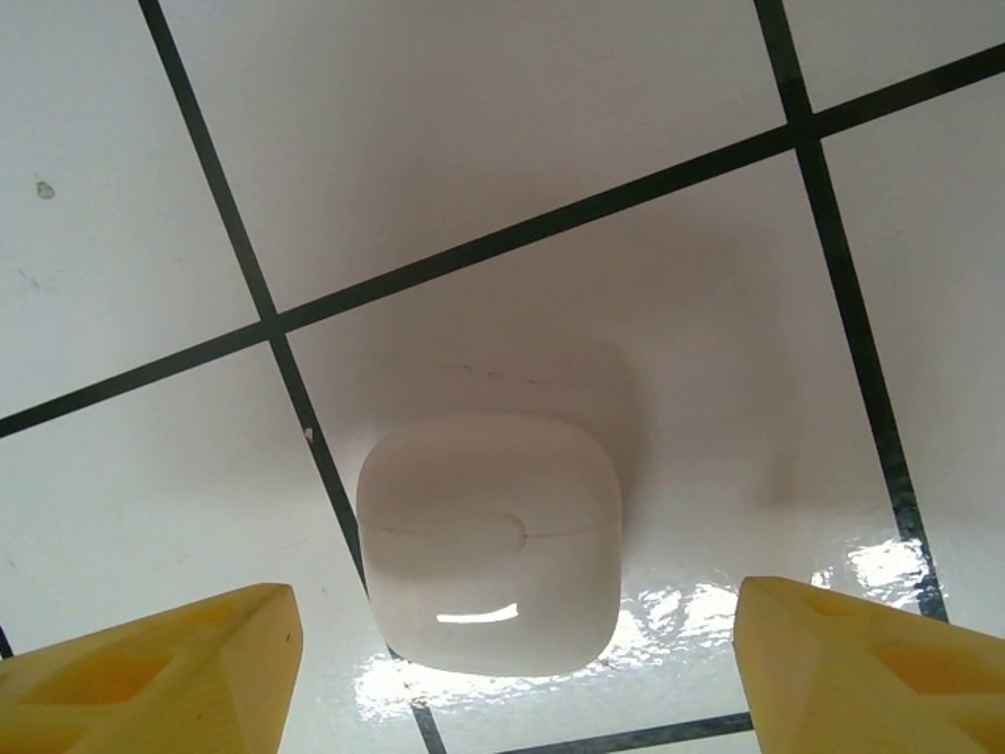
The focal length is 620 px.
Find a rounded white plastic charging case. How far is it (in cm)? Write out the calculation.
Location: (490, 514)
Edges: (489, 415), (489, 674)
Apparent size = 674 - 415 = 259 px
True size: about 4.6 cm
Depth = focal length * true size / apparent size = 620 * 4.6 / 259 = 11.0 cm
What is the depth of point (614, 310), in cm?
10.8
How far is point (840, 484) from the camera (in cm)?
10.6
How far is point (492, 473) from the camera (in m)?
0.105
